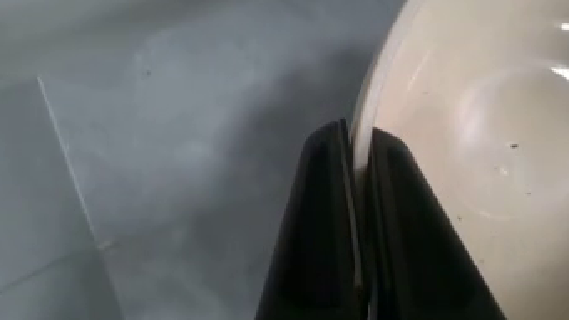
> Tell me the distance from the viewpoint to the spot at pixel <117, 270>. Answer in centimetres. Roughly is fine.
72 centimetres
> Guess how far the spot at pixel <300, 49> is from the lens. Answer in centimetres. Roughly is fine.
71 centimetres
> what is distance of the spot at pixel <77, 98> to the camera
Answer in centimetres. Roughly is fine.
72 centimetres
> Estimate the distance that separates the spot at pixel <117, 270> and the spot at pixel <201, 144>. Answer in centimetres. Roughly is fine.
20 centimetres
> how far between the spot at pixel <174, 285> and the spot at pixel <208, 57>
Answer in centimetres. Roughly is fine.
30 centimetres
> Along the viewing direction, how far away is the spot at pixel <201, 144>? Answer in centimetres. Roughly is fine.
71 centimetres
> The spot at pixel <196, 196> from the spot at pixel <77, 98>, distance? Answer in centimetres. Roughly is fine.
20 centimetres
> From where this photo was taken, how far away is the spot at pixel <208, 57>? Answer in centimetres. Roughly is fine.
71 centimetres
